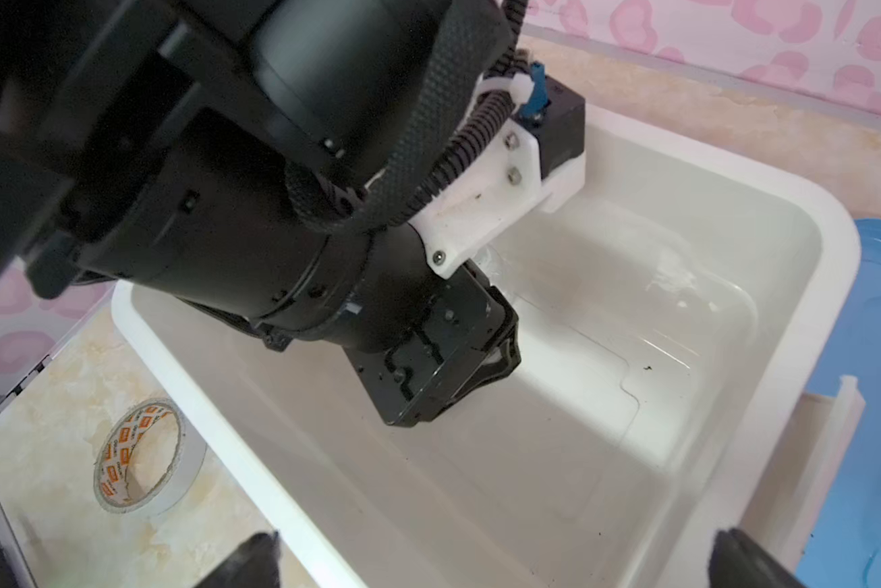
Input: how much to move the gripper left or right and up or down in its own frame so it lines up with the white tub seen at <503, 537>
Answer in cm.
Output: right by 1.0, down by 19.3
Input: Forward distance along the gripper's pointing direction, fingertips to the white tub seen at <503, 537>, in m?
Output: 0.150
